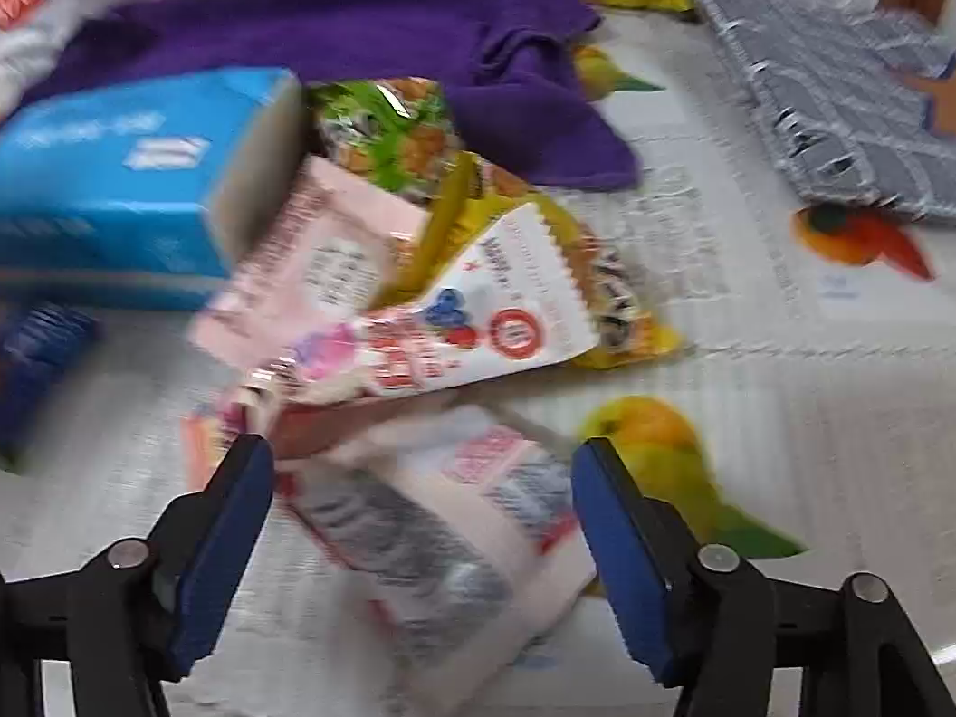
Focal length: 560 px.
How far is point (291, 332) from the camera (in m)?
0.17
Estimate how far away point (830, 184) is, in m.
0.19
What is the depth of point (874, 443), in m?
0.14
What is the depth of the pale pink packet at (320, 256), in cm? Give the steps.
Physical span ≈ 7.4 cm
Edges: (243, 367), (371, 185)
Apparent span = √((371 - 243)² + (367 - 185)²) = 223 px
Distance = focal length · physical span / apparent span = 560 · 7.4 / 223 = 18.6 cm
